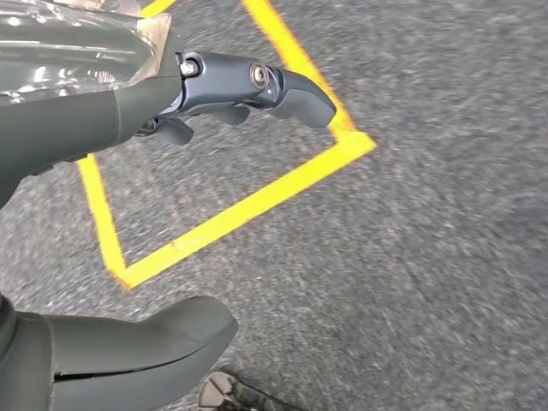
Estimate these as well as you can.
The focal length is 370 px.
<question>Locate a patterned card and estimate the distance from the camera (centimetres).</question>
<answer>There isn't a patterned card in this view.</answer>
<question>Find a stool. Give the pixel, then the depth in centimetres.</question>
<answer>No stool in view, so I can't say.</answer>
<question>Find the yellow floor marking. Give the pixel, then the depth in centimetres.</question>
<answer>217,223, 40.3 cm</answer>
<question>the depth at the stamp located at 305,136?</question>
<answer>This photo doesn't show any stamp.</answer>
